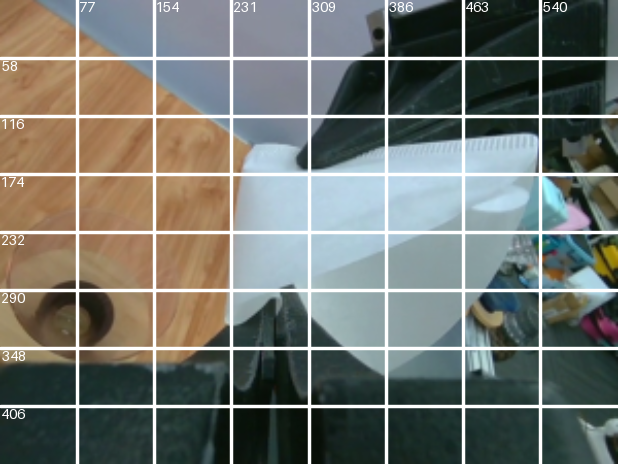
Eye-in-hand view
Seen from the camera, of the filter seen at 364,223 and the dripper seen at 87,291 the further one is the dripper.
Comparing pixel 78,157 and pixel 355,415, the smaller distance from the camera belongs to pixel 355,415.
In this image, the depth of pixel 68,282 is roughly 0.33 m.
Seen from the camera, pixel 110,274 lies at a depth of 0.36 m.
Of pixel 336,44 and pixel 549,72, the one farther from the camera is pixel 336,44.
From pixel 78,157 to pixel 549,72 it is 0.57 m.
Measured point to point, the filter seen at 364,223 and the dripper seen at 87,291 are 0.29 m apart.
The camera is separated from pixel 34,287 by 0.31 m.
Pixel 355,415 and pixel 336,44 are 0.77 m apart.
